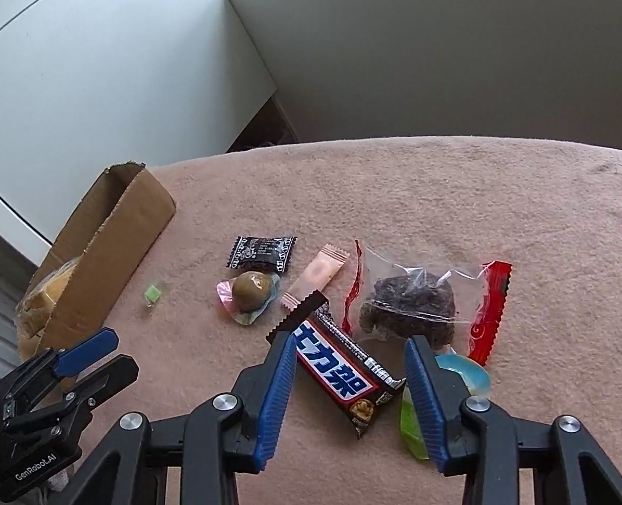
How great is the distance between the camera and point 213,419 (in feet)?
0.23

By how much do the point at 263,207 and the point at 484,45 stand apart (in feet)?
1.79

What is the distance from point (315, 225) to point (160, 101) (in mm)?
472

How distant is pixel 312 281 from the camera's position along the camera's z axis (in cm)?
19.6

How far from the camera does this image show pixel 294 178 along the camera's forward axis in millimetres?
270

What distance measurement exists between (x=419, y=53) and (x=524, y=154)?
19.18 inches

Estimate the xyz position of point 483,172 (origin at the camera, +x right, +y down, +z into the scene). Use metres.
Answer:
(0.117, -0.056, 0.193)

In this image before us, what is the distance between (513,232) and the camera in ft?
0.53

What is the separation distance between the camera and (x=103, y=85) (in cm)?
39.3

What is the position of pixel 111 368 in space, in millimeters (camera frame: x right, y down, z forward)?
(-118, 66, 152)

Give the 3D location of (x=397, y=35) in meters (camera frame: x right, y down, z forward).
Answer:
(0.159, -0.439, 0.518)

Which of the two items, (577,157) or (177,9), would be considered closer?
(577,157)

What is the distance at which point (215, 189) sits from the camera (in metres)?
0.31

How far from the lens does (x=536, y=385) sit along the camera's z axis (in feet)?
0.37

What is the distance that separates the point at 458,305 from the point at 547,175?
128mm

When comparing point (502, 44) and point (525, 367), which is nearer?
point (525, 367)

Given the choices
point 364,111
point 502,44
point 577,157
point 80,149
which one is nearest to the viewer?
point 577,157

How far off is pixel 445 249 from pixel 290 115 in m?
0.76

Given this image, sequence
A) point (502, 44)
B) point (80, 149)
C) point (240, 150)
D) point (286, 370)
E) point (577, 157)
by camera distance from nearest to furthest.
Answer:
point (286, 370)
point (577, 157)
point (80, 149)
point (502, 44)
point (240, 150)

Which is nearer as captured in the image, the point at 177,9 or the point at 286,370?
the point at 286,370

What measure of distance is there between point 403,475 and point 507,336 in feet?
0.28

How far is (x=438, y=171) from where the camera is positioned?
20.9cm

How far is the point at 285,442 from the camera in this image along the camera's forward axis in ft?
0.49
